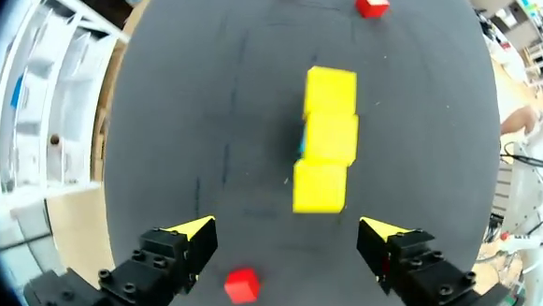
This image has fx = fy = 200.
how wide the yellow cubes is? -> 1.3 inches
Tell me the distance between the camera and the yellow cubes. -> 4.6 inches
